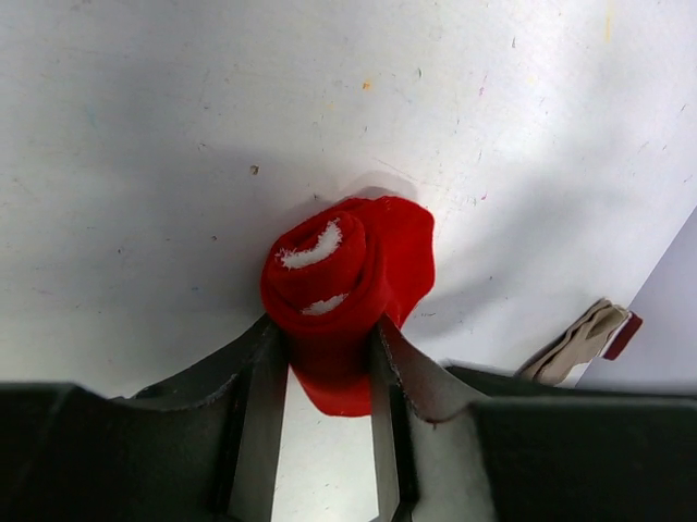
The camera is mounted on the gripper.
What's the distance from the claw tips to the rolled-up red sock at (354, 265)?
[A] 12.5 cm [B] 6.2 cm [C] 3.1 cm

[C]

